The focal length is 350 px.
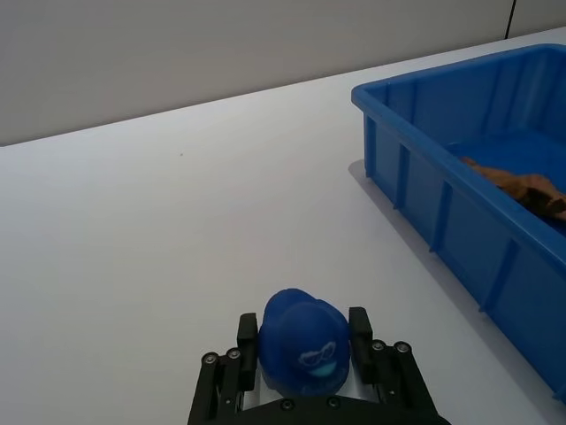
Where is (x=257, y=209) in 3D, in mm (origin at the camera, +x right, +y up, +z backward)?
(-20, -2, -266)

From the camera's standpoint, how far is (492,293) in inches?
6.54

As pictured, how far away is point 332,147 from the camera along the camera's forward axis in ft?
1.069

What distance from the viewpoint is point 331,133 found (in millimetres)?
345

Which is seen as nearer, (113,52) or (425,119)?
(425,119)

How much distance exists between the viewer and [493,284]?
0.532 feet

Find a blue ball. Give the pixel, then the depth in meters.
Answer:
(302,342), 0.143 meters

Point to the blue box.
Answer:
[416, 84]

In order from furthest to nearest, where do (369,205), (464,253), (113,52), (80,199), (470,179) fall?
(113,52), (80,199), (369,205), (464,253), (470,179)

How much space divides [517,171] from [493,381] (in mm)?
171

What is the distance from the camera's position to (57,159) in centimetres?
34.5

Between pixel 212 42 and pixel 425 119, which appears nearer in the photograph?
pixel 425 119

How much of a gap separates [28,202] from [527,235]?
0.346 m

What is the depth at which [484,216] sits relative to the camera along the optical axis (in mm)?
155

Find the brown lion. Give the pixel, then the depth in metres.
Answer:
(522, 186), 0.208 metres

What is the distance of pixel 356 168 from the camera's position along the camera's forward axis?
297mm

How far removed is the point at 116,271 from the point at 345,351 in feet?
0.514

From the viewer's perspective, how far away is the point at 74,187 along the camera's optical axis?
304 mm

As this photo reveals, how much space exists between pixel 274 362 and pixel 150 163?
0.239 m

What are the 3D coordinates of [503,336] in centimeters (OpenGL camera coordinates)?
(11.0, -6.4, -17.3)
